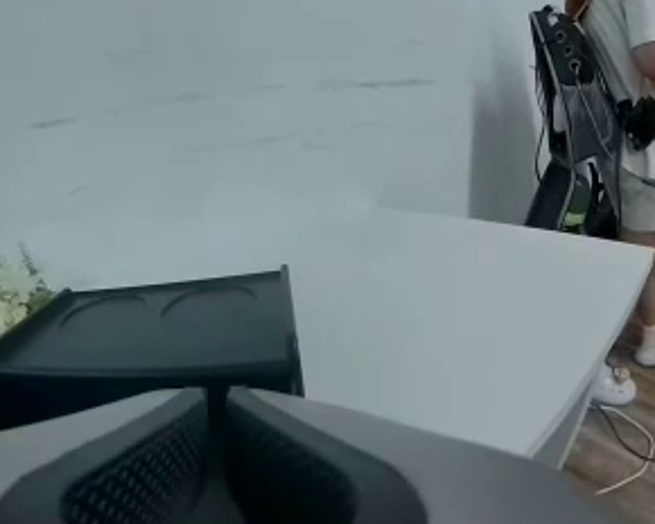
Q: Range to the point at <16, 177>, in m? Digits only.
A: 0.389
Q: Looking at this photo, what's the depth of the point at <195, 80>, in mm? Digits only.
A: 538
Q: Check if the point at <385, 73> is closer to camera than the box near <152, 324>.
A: no
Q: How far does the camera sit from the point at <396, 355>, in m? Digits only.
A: 0.328
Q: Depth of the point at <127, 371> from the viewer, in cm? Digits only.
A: 18.4
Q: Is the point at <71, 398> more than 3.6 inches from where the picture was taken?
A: yes
